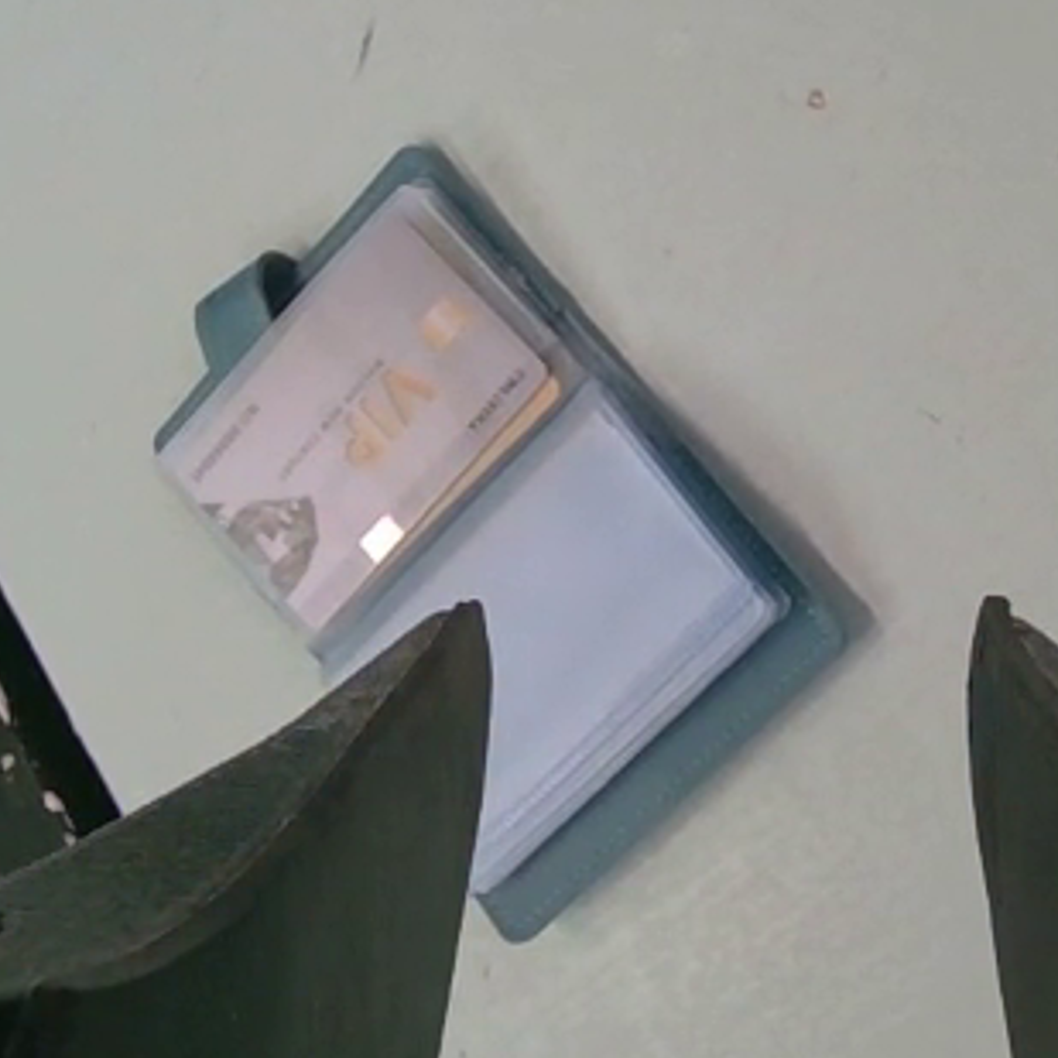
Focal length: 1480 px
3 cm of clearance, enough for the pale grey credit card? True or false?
False
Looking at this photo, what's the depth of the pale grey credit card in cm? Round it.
34 cm
